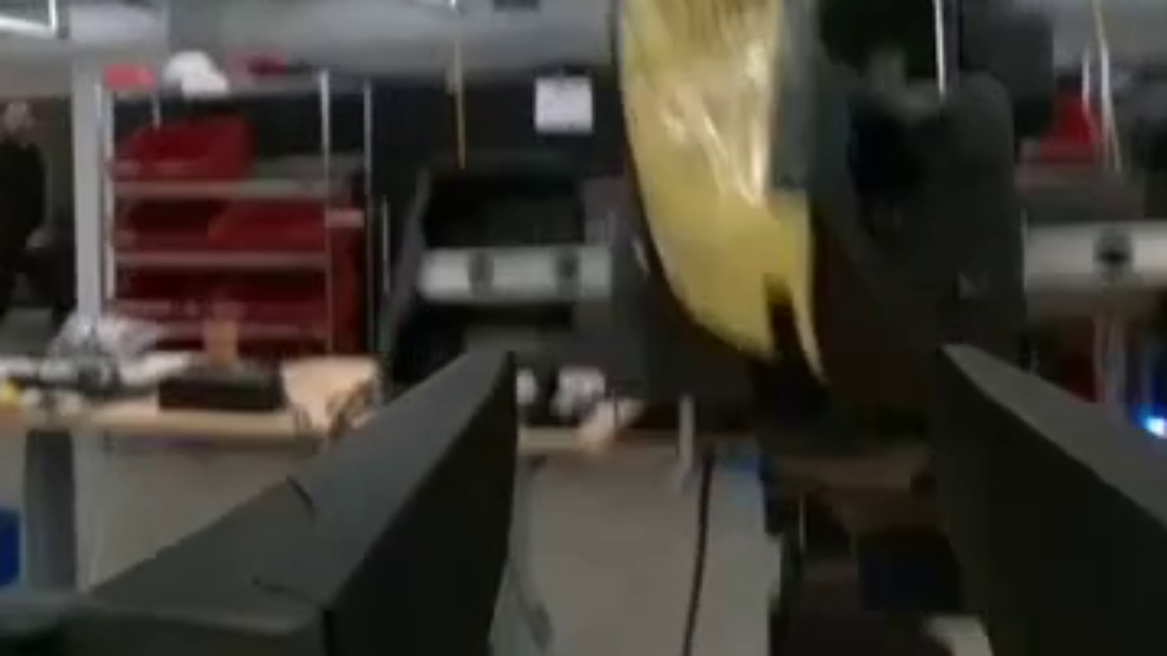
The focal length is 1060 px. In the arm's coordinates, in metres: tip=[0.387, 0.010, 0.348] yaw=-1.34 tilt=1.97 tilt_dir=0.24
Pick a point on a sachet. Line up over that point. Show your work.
Sachet: pixel (703, 47)
Where the gripper would land: (730, 400)
Gap right in the image ~ -0.002 m
Gap up in the image ~ 0.019 m
Image right, in the arm's axes = (cos(yaw), sin(yaw)) = (cos(-1.34), sin(-1.34)) = (0.229, -0.973)
Image up, in the arm's axes = (-sin(yaw), cos(yaw)) = (0.973, 0.229)
Move = gap right * image right + gap up * image up = -0.002 * (0.229, -0.973) + 0.019 * (0.973, 0.229) = (0.018, 0.006) m
Goal = tip + move = (0.387, 0.010) + (0.018, 0.006) = (0.405, 0.016) m
Distance to move = sqrt(0.018**2 + 0.006**2) = 0.019 m
Lined up already (within 0.02 m)? 0.019 < 0.02, so yes
